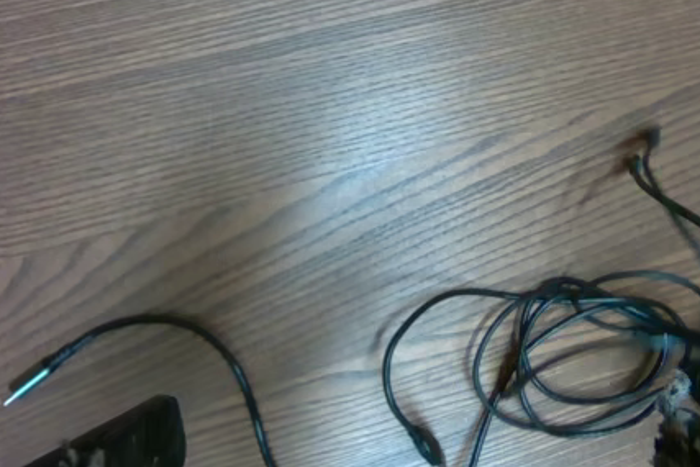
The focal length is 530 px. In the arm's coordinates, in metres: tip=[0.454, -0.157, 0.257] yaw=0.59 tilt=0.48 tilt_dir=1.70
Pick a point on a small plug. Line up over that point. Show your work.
Small plug: at (423, 439)
Spot straight below the gripper: (336, 281)
Error right in the image ≈ 0.059 m
Error up in the image ≈ -0.111 m
Image right, in the arm's axes = (cos(yaw), sin(yaw)) = (cos(0.59), sin(0.59)) = (0.831, 0.556)
Image up, in the arm's axes = (-sin(yaw), cos(yaw)) = (-0.556, 0.831)
Move = error right * image right + error up * image up = 0.059 * (0.831, 0.556) + (-0.111) * (-0.556, 0.831) = (0.111, -0.059) m
Target = tip + move = (0.454, -0.157) + (0.111, -0.059) = (0.565, -0.216) m
Length of the move = sqrt(0.111^2 + (-0.059)^2) = 0.126 m
Lined up before the move (within 0.02 m)? 0.126 >= 0.02, so no
